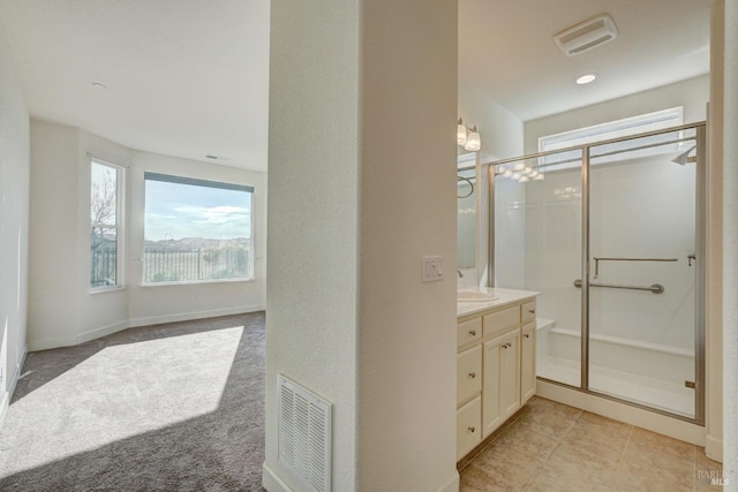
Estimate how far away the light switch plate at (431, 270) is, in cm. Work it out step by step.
Edge pixels: (432, 255), (432, 281)
True span ~ 11.7 cm
Span in pixels = 281 - 255 = 26 px
Focal length ~ 330 px
Depth = focal length * true span / span in pixels = 330 * 11.7 / 26 = 148.5 cm
